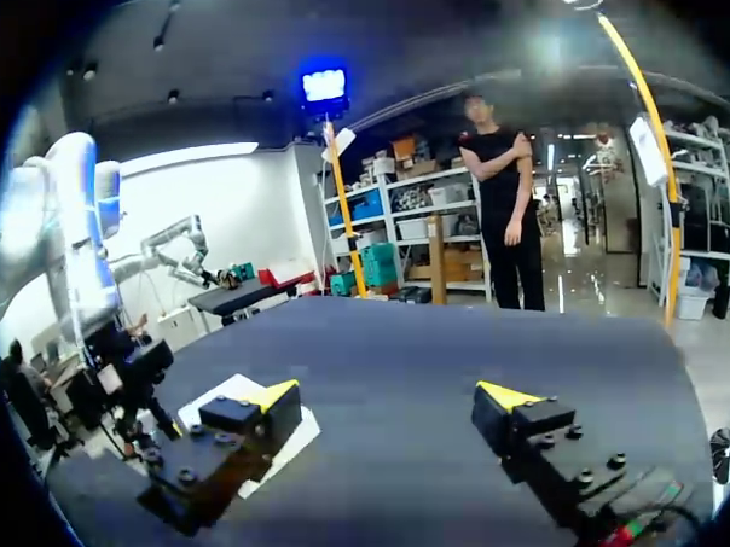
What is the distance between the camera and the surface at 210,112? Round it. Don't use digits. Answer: eight feet
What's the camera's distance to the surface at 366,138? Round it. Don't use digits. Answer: twelve feet
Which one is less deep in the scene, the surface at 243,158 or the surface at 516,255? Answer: the surface at 516,255
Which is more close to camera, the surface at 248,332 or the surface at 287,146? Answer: the surface at 248,332
